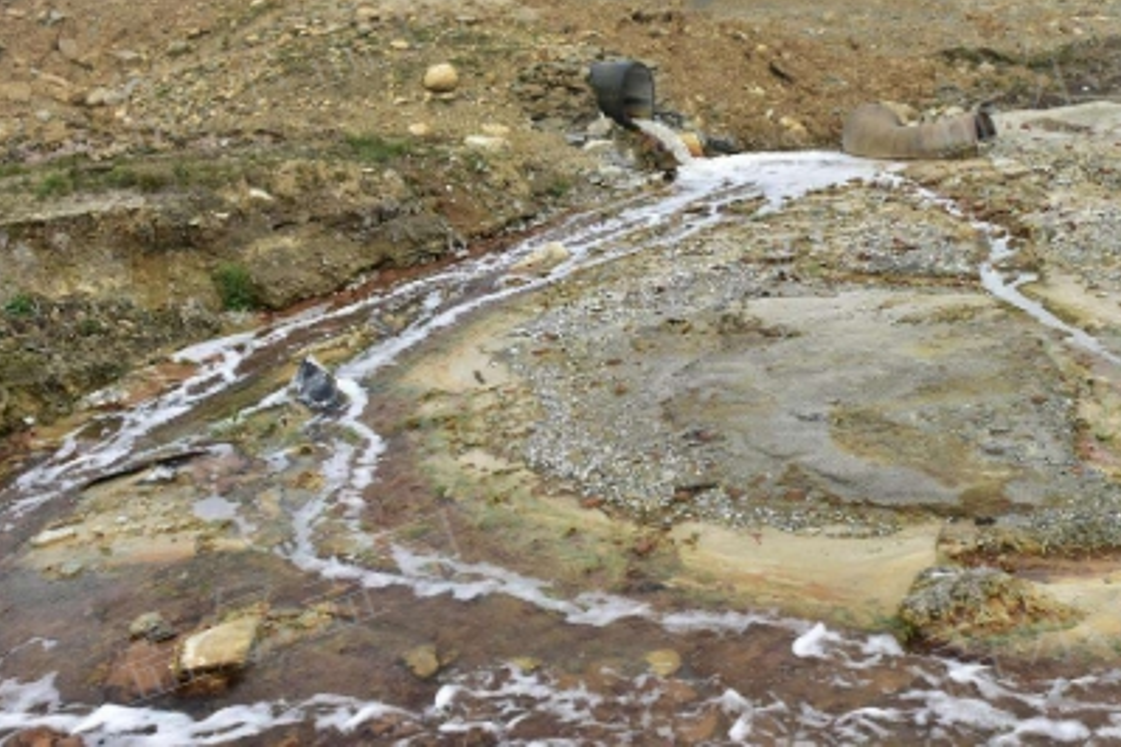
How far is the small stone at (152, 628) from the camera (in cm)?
630.3
